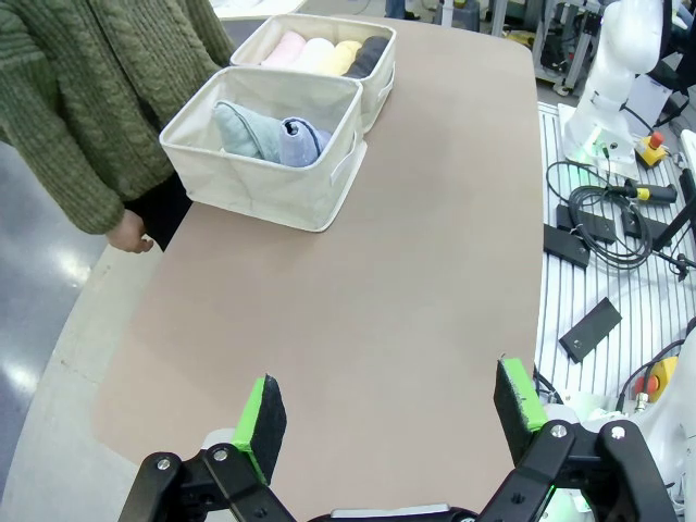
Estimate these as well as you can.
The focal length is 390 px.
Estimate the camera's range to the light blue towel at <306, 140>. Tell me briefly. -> Close to 47.1cm.
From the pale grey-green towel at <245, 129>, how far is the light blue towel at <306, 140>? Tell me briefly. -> The distance is about 11.3cm.
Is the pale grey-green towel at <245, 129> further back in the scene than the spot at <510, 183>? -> No.
